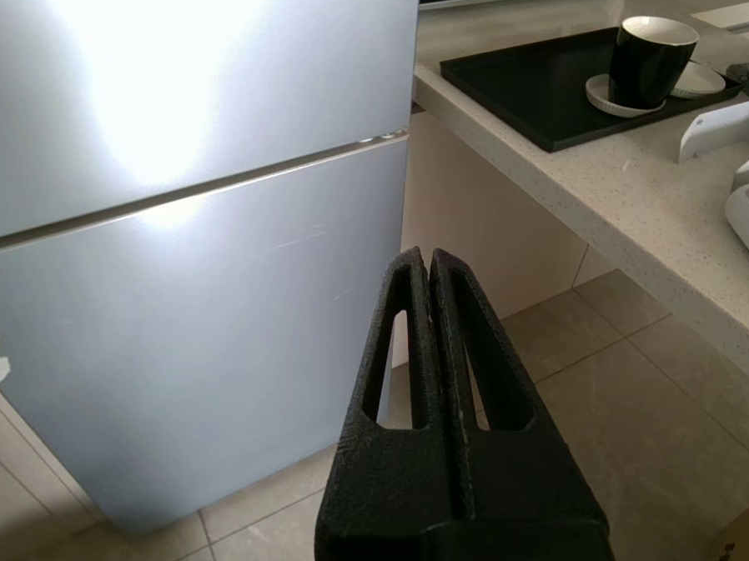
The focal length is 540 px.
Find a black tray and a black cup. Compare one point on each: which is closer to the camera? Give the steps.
Black tray: pixel (525, 80), depth: about 75.2 cm
Black cup: pixel (656, 38), depth: about 66.2 cm
Compare the depths: 66.2 < 75.2
Closer to the camera: black cup
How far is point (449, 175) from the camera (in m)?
0.99
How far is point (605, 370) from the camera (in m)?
1.44
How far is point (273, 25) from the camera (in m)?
0.57
